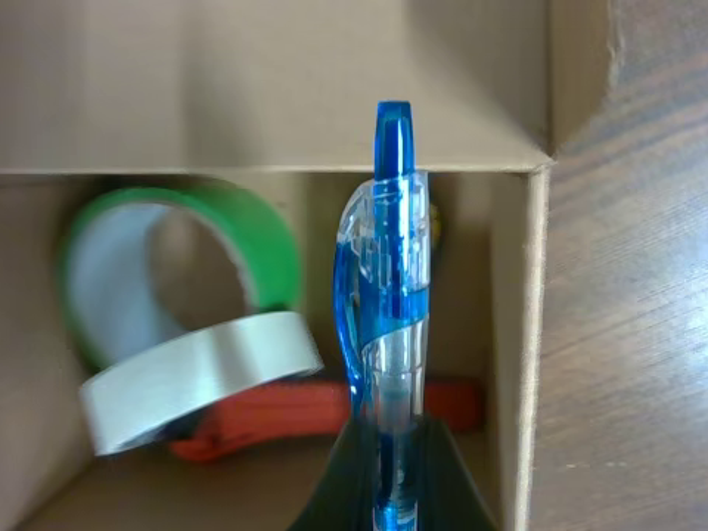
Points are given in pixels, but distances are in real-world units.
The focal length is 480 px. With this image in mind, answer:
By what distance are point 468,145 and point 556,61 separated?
0.030m

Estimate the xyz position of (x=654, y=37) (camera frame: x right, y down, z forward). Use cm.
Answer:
(12.6, -9.6, 18.8)

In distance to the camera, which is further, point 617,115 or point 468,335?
point 468,335

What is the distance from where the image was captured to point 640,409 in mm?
226

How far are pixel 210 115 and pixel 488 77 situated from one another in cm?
7.2

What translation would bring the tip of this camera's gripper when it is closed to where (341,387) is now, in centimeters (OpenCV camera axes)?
(-1.4, 2.3, 13.2)

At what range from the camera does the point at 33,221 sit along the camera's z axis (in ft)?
0.647

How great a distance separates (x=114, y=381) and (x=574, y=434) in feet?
0.689

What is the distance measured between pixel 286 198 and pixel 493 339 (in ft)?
0.395

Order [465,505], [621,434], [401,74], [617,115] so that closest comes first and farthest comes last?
[465,505], [401,74], [617,115], [621,434]

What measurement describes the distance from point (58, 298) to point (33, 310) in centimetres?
1.2

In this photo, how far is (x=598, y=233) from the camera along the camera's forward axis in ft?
0.691

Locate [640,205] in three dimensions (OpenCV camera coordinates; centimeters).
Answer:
(13.0, -2.7, 20.4)

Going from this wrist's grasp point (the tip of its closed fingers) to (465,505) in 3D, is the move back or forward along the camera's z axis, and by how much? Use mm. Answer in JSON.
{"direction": "back", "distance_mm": 35}

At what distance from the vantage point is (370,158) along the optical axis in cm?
12.3

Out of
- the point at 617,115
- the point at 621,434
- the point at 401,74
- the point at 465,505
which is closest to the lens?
the point at 465,505

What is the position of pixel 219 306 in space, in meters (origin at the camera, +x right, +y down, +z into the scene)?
(-0.068, 0.021, 0.253)

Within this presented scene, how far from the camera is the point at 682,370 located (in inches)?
8.56

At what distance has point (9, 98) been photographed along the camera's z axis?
0.460ft

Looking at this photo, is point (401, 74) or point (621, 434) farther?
point (621, 434)

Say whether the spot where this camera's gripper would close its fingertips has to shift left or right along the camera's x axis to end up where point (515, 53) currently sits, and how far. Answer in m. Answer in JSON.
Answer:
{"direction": "right", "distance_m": 0.032}

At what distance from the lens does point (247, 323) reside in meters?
0.181

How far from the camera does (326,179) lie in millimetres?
228

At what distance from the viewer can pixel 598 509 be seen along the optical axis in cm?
24.2

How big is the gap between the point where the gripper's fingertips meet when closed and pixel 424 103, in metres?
0.079
